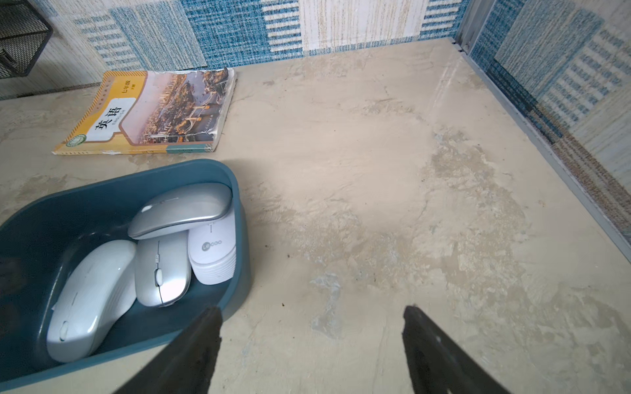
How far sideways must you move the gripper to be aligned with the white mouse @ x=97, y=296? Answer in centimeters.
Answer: 21.7 cm to the left.
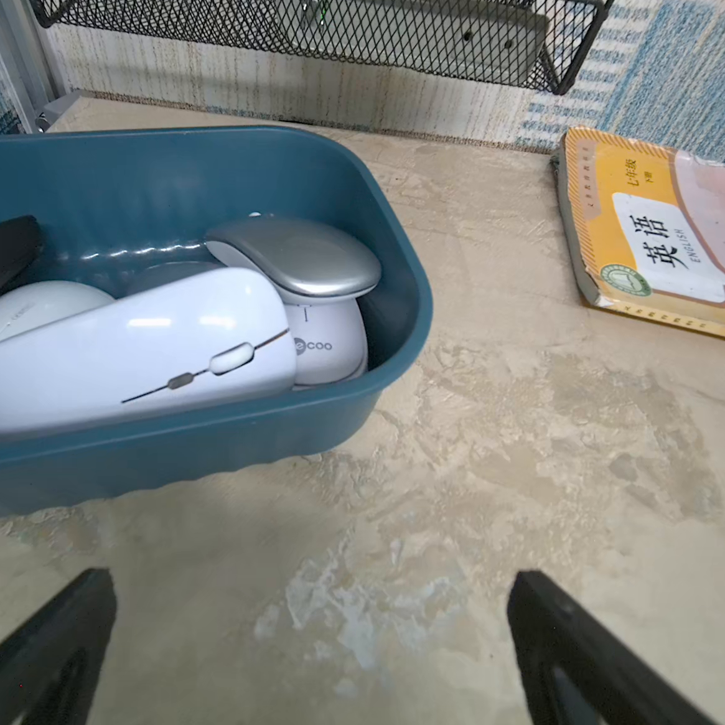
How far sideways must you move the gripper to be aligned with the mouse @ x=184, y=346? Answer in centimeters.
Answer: 4.4 cm to the left.
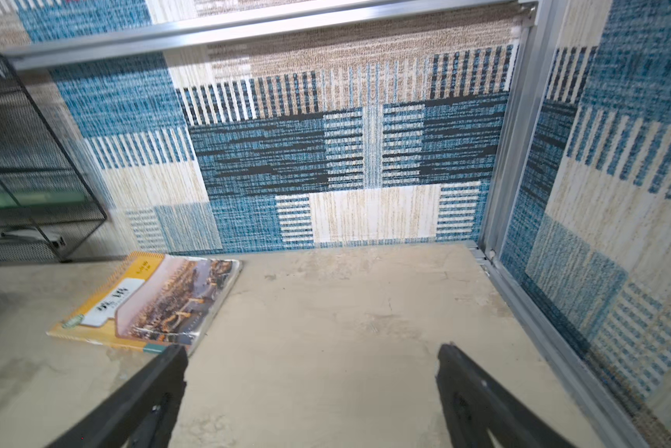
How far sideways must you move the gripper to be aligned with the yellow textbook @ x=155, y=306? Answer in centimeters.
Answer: 26.8 cm to the left.
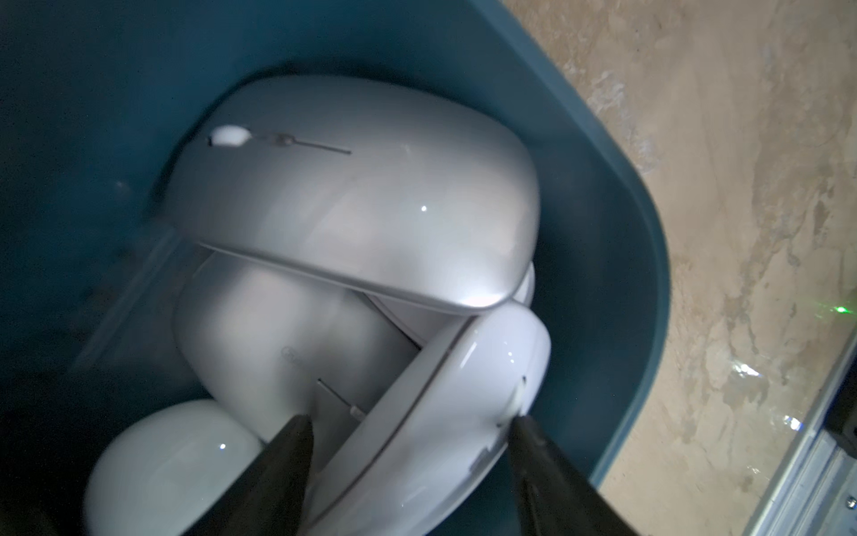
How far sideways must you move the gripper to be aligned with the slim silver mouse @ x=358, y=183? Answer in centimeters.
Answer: 1.3 cm to the left.
